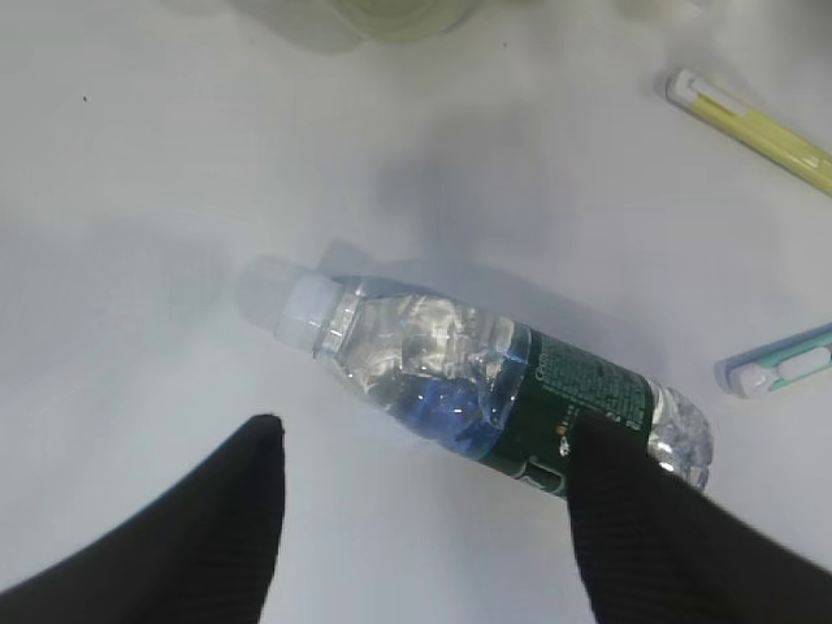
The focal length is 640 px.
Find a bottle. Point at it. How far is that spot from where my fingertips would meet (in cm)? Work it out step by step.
Where the fingertips would meet: at (428, 459), depth ≈ 12.0 cm
Bottle: at (486, 386), depth ≈ 24.5 cm
Forward = object depth − fingertip depth = 24.5 − 12.0 = 12.5 cm
Right of the fingertips ≈ 2.5 cm
Down from the fingertips ≈ 0.5 cm
Total distance = √(forward² + right² + down²) = √(12.5² + 2.5² + 0.5²) = 12.8 cm
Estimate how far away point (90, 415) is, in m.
0.28
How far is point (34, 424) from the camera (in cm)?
27.6
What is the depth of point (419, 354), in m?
0.25
